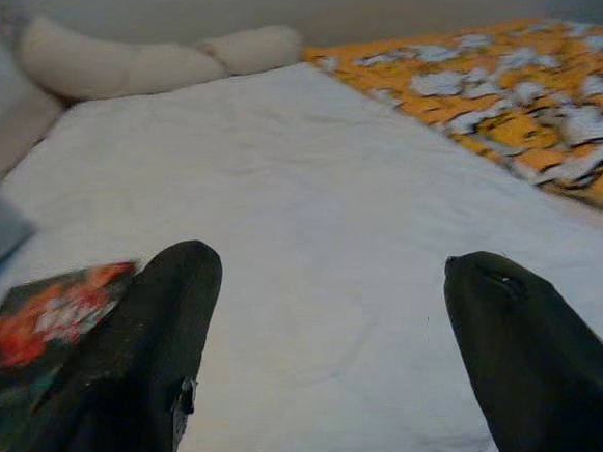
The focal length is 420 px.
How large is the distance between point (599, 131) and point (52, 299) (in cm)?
72.6

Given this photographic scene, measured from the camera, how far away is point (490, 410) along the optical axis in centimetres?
7.9

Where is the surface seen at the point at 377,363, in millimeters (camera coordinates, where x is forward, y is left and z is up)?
(362, -66, -119)

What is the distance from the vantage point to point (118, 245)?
0.540 meters

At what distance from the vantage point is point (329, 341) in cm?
38.3

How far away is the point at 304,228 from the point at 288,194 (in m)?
0.093

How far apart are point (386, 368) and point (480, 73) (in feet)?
2.723

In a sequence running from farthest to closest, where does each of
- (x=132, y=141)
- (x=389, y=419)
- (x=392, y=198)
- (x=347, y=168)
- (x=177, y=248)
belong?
(x=132, y=141) → (x=347, y=168) → (x=392, y=198) → (x=389, y=419) → (x=177, y=248)

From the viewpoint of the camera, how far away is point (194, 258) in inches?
3.66

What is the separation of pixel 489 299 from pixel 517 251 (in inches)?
16.92

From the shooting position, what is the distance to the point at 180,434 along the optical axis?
7.6 cm

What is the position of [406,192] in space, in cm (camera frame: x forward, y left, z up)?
(58.2, -14.4, 4.6)

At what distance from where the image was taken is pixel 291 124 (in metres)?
0.847

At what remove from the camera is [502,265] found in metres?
0.086

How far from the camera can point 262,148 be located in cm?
76.3

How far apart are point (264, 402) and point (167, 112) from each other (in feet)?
2.661

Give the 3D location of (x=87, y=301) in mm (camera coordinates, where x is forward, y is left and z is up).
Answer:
(426, 217, -77)

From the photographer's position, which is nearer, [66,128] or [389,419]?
[389,419]

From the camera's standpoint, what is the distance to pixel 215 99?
1035 millimetres

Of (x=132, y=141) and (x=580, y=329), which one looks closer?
(x=580, y=329)

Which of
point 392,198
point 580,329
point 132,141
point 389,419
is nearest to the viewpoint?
point 580,329

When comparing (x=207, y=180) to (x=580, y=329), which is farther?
(x=207, y=180)

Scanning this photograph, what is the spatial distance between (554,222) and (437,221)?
0.133 metres
